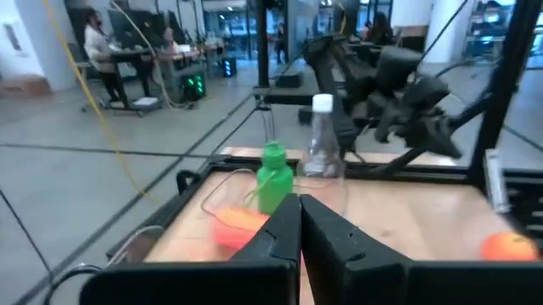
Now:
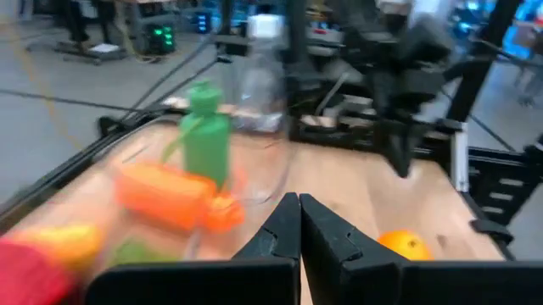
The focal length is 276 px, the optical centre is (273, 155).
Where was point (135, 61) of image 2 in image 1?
[172, 109]
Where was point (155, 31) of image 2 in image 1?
[189, 81]
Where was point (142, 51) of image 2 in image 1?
[177, 100]
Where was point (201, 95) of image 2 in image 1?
[273, 153]
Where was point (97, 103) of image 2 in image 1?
[144, 152]
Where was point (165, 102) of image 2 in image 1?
[223, 151]
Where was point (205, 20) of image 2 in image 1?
[230, 65]
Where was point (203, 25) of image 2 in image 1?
[228, 70]
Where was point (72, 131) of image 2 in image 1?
[126, 179]
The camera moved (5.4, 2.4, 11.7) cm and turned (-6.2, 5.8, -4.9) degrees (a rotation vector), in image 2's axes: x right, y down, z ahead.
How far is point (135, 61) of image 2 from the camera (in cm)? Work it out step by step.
In image 1: (172, 109)
Lens distortion: small
Without the rotation = (172, 109) rotated by (6.2, -5.8, 4.9) degrees = (142, 64)
Shift in x = 142 - 135 = 7 px, too small to triangulate
Estimated depth ~ 387.1 cm
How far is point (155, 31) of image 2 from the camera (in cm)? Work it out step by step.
In image 1: (189, 81)
Lens distortion: small
Without the rotation = (189, 81) rotated by (6.2, -5.8, 4.9) degrees = (162, 36)
Shift in x = 162 - 155 = 7 px, too small to triangulate
Estimated depth ~ 410.1 cm
